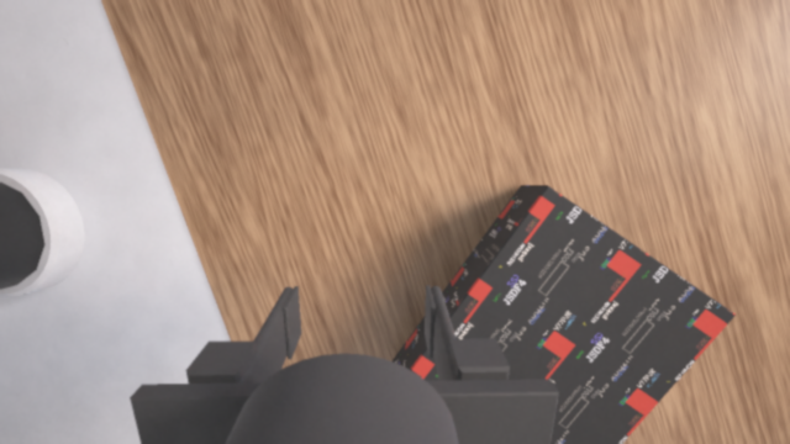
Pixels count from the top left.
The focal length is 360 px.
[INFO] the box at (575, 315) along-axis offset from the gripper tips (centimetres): 2
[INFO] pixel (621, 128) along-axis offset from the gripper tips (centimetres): 8
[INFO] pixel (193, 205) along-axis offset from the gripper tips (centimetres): 10
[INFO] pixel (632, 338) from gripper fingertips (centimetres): 14
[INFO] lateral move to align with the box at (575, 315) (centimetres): 11 right
